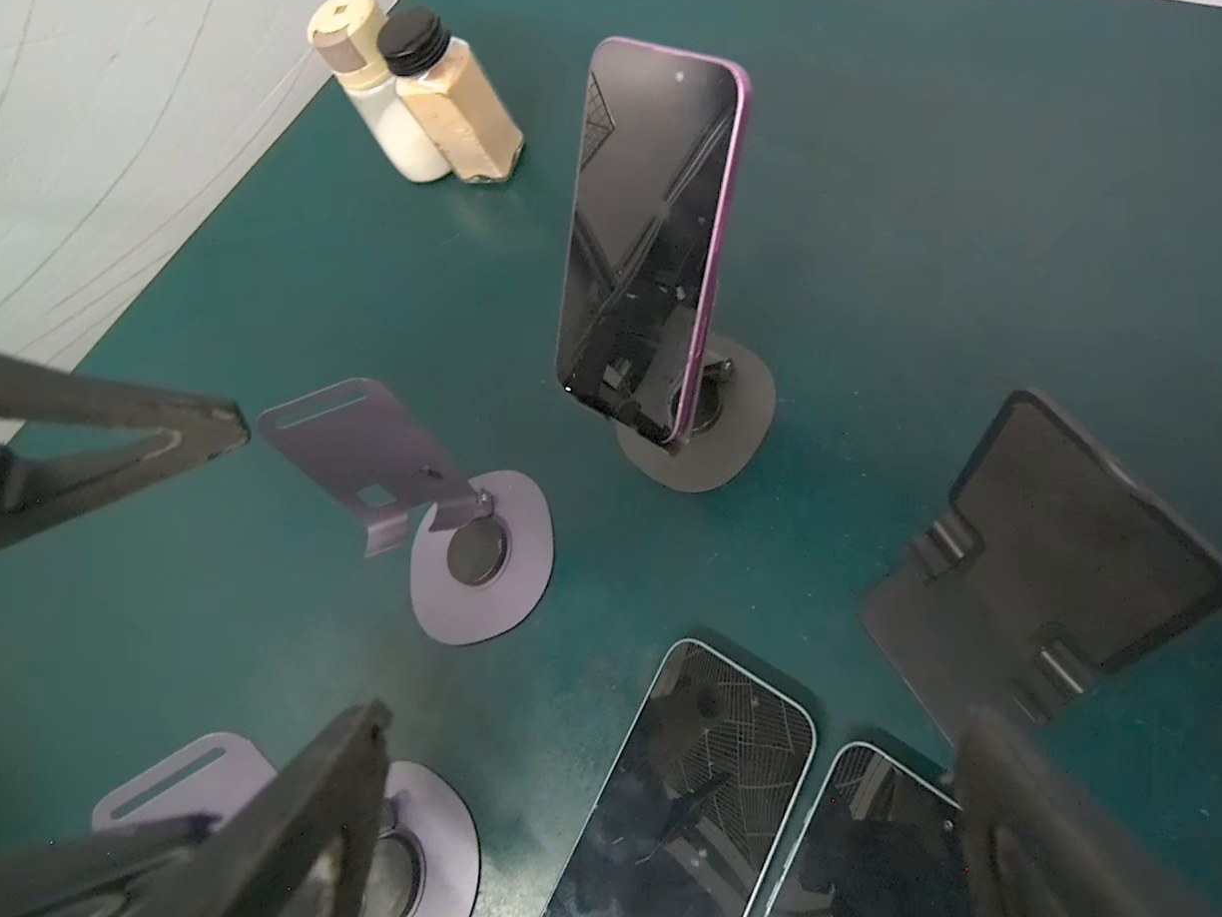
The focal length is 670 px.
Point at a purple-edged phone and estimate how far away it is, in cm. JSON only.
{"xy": [652, 230], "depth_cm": 27.1}
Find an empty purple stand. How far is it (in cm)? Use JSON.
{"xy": [423, 497], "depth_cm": 31.2}
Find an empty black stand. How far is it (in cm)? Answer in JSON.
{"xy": [1044, 571], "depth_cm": 21.5}
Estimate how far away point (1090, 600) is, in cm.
20.2
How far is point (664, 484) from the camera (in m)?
0.344
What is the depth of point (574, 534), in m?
0.346
